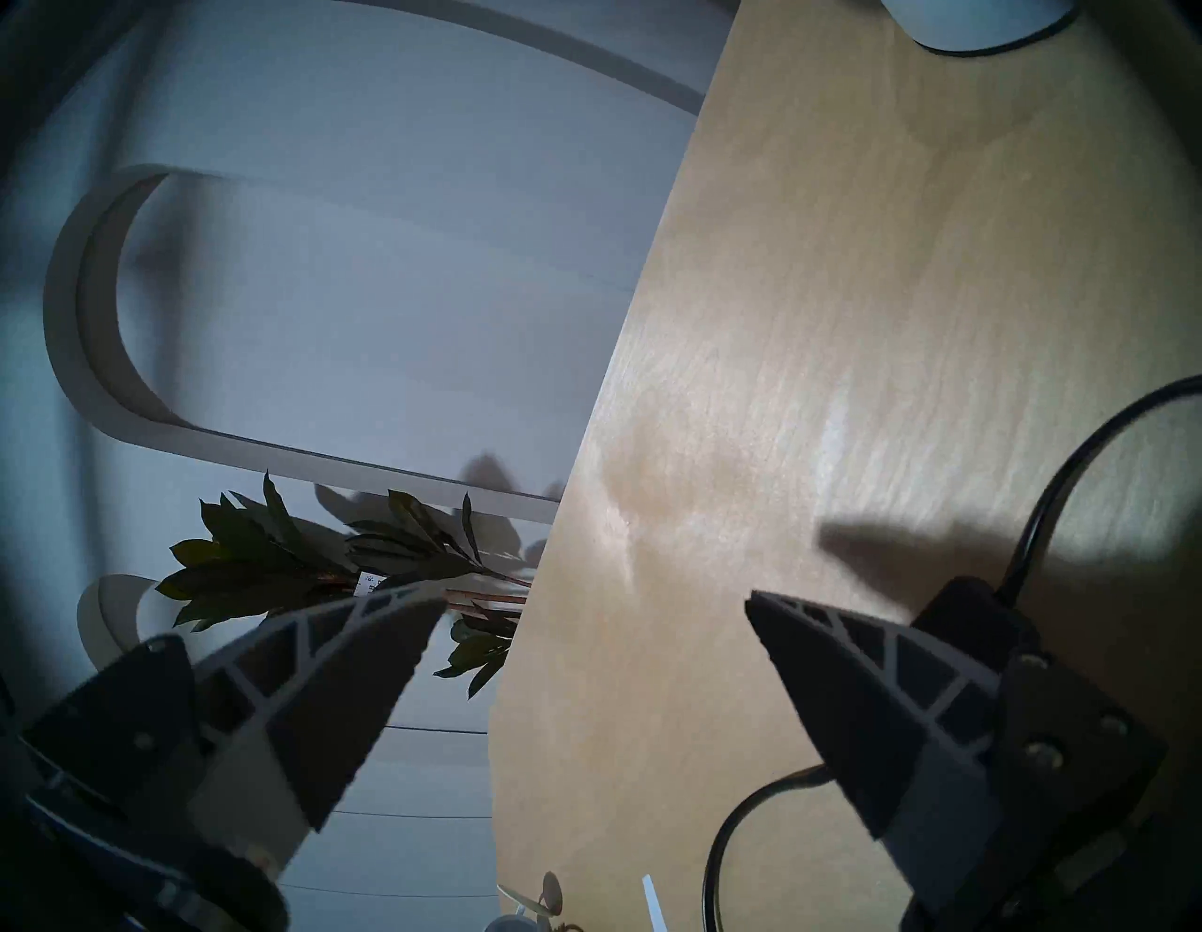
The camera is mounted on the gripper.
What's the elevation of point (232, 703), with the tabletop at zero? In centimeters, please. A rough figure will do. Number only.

16

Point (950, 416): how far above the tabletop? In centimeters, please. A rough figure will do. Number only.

0

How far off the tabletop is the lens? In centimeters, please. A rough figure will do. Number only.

14

